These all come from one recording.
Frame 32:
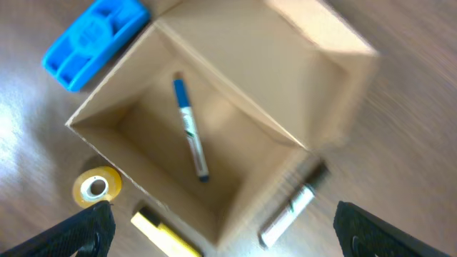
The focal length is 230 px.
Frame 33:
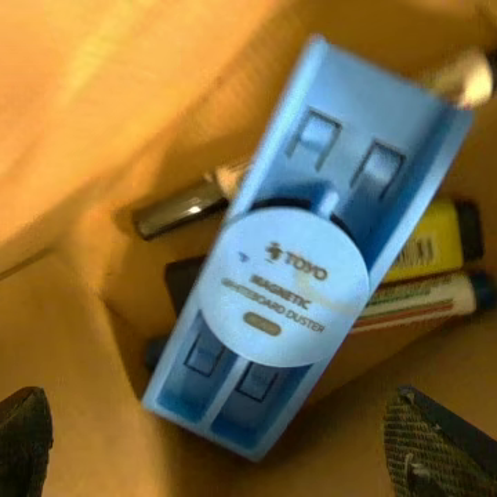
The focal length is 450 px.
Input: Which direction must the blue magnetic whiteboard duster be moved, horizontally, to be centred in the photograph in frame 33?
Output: Left
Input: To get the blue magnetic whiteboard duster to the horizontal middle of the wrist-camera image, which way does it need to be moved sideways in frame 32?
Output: Right
